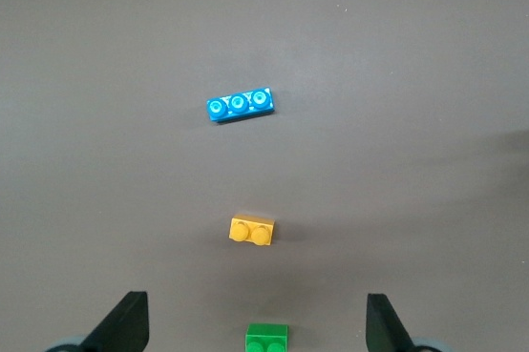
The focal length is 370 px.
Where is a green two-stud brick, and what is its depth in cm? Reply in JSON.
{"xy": [265, 339], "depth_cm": 55.5}
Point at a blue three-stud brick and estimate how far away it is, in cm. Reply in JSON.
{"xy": [255, 102], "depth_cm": 53.3}
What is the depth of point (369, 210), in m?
0.581
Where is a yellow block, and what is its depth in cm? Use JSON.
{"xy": [253, 229], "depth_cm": 54.8}
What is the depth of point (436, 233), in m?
0.580
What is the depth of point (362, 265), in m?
0.586
